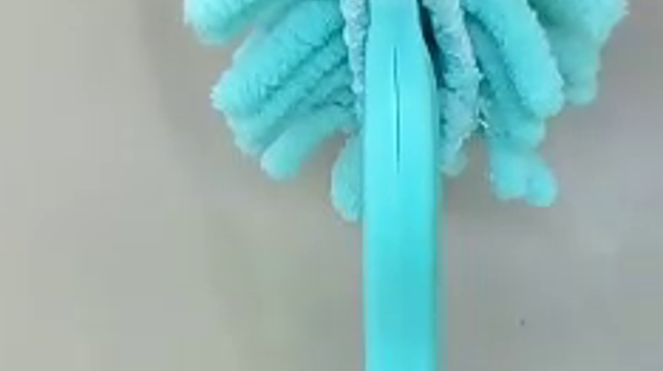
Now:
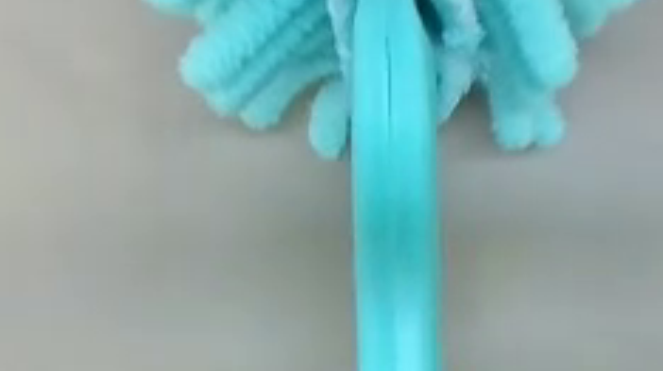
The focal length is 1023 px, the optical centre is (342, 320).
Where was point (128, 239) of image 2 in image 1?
hidden
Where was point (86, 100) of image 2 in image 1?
hidden
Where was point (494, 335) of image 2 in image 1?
[555, 251]
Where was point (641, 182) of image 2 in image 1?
out of view
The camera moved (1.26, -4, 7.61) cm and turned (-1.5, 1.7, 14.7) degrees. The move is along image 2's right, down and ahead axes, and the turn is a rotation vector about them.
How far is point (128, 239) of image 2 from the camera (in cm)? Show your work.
Same point in image 1: hidden, so can't triangulate
Estimated depth ≈ 19.3 cm
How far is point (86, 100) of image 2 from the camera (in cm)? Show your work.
Same point in image 1: hidden, so can't triangulate
Estimated depth ≈ 19.2 cm
